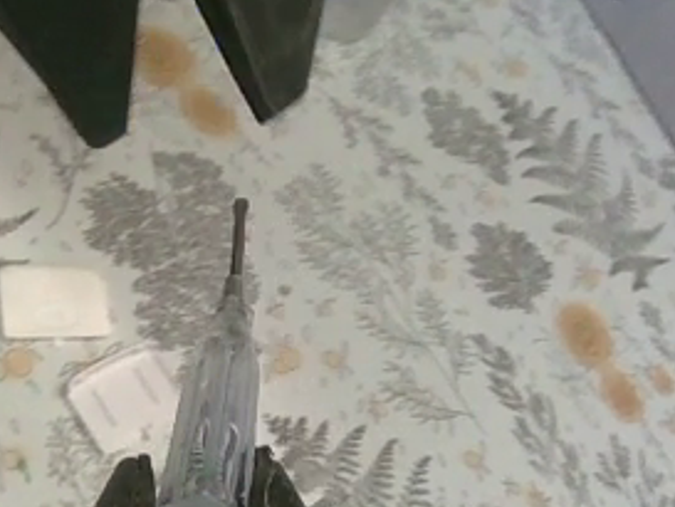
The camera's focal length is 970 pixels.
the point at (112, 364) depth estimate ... 16.2 inches
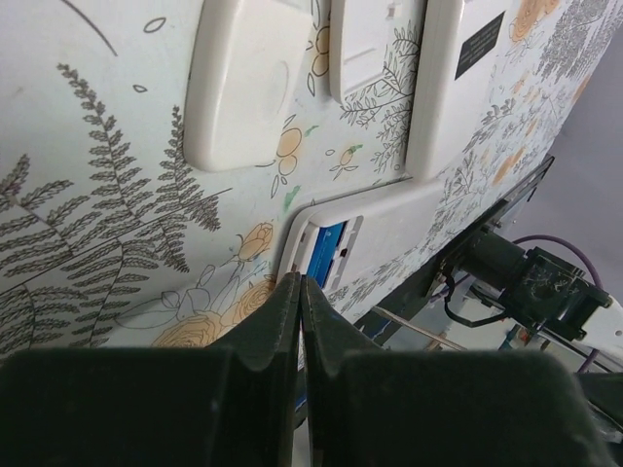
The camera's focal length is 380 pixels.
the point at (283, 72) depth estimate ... 4.6 inches
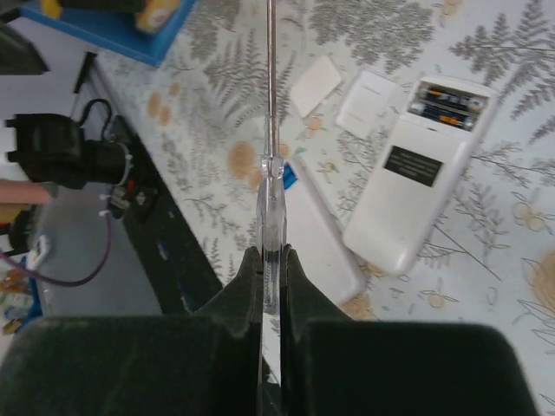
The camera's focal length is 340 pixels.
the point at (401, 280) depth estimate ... 9.6 inches
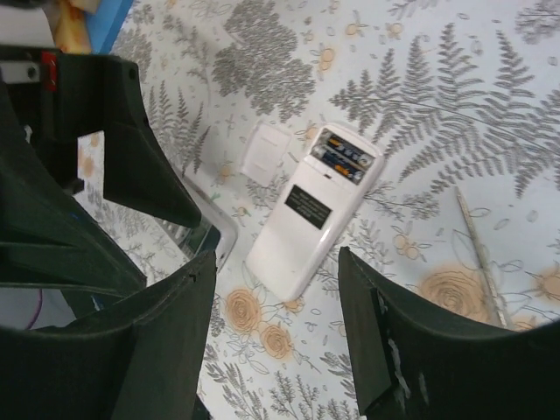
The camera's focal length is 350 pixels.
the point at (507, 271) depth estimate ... 7.6 inches
